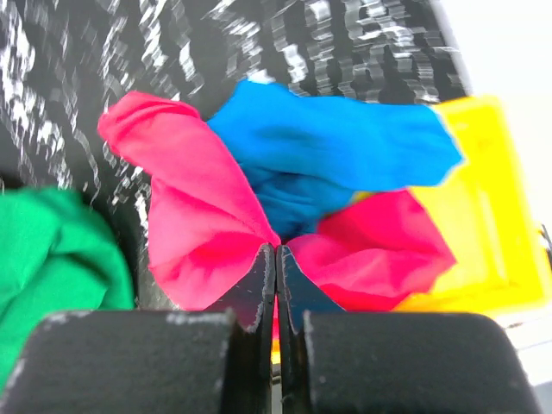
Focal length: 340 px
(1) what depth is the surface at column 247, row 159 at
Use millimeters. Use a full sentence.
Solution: The surface at column 247, row 159 has a depth from the camera of 379 millimeters.
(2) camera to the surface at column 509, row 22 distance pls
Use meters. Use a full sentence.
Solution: Relative to the camera, the surface at column 509, row 22 sits at a depth of 0.435 meters.
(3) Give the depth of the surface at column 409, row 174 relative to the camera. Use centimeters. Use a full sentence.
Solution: The camera sees the surface at column 409, row 174 at a depth of 41.2 centimeters.
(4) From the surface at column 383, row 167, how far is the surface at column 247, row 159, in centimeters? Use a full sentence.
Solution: From the surface at column 383, row 167 to the surface at column 247, row 159 it is 15.9 centimeters.
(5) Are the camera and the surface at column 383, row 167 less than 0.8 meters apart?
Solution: Yep.
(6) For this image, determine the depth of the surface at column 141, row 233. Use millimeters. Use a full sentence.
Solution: In this image, the depth of the surface at column 141, row 233 is roughly 464 millimeters.
